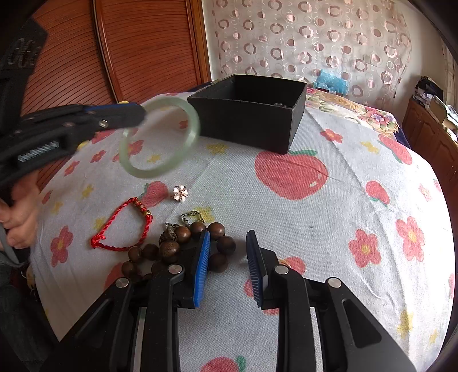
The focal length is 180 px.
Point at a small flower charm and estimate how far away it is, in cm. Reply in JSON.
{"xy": [179, 193], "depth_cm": 15.8}
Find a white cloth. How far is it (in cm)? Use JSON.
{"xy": [343, 200], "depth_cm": 14.2}
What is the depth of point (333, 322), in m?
0.05
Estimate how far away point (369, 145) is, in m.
0.20
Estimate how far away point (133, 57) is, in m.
0.64
